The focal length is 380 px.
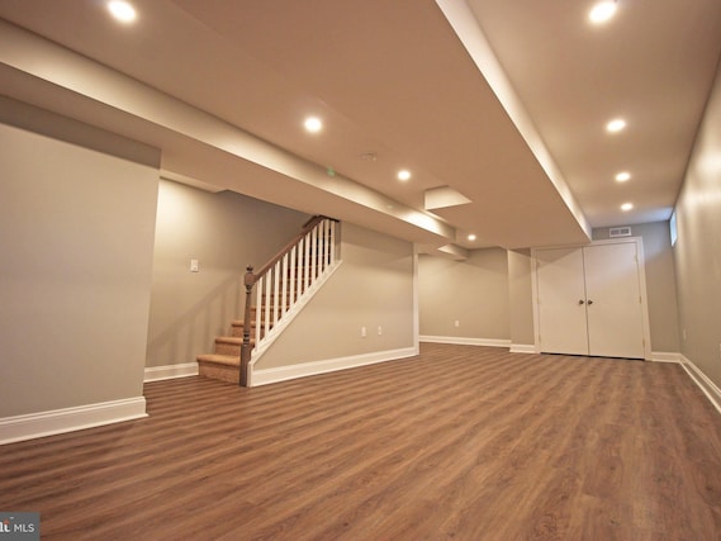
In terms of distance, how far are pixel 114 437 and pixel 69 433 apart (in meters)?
0.32

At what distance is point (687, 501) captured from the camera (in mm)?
1603

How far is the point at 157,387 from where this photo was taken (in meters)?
3.77

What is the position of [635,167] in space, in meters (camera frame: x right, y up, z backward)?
(2.96, 1.11, -4.08)

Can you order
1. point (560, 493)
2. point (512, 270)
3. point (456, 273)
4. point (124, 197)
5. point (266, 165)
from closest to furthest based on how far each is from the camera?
point (560, 493), point (124, 197), point (266, 165), point (512, 270), point (456, 273)

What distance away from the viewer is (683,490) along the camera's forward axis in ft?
5.55

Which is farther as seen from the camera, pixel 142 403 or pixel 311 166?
pixel 311 166

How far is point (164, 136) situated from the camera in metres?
2.69

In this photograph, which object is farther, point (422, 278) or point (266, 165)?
point (422, 278)

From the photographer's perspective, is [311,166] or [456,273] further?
[456,273]

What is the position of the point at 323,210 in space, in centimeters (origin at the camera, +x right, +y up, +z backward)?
(-46, 74, -467)

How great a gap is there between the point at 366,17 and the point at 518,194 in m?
2.96

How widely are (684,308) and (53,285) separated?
6874 mm

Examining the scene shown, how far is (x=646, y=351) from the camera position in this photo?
20.3 feet

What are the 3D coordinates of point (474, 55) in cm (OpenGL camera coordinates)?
(58, 109, -191)

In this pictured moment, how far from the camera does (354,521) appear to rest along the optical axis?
1401mm

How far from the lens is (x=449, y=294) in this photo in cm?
882

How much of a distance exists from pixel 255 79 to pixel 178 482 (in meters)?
2.29

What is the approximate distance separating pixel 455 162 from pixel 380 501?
261cm

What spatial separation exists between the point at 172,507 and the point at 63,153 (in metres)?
2.28

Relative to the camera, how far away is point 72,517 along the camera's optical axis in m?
1.39

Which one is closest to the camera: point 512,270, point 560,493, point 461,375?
point 560,493

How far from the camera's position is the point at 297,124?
9.78 ft
